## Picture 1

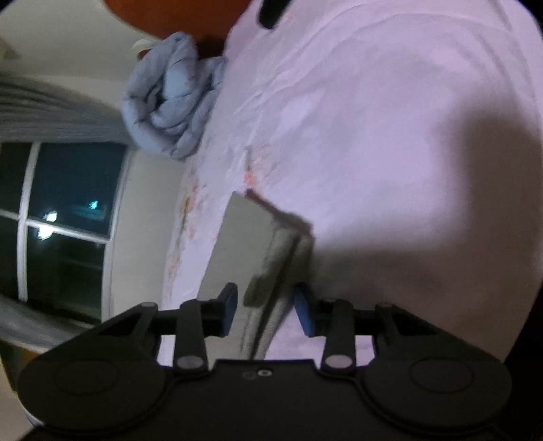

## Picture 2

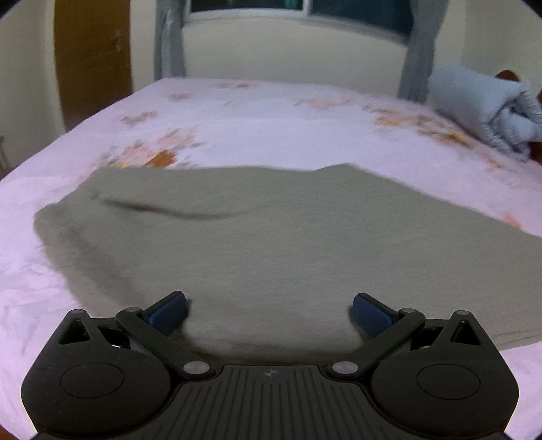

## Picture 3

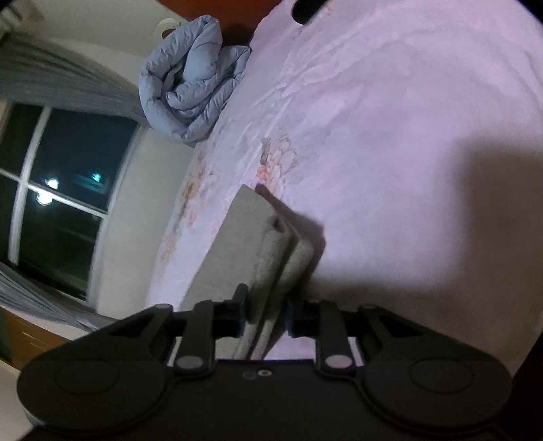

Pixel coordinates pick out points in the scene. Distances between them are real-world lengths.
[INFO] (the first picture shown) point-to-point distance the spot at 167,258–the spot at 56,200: 127.4 cm
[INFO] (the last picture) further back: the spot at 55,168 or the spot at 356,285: The spot at 55,168
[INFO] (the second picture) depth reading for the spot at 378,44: 123.7 cm
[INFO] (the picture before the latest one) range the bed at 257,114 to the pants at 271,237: 43.0 cm
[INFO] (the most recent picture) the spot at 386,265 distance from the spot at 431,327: 3.6 cm
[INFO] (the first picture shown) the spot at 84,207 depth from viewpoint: 157.8 cm
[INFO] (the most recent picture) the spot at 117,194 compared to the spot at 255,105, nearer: The spot at 255,105
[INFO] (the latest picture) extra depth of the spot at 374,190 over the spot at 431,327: 4.6 cm
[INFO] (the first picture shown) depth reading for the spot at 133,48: 89.0 cm
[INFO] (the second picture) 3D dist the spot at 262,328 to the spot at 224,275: 5.2 cm
